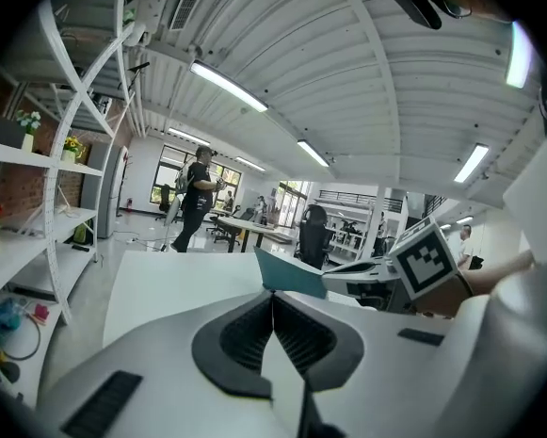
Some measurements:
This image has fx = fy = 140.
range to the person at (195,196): 5 ft
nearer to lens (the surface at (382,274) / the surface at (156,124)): the surface at (382,274)
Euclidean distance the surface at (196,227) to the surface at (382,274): 7 ft
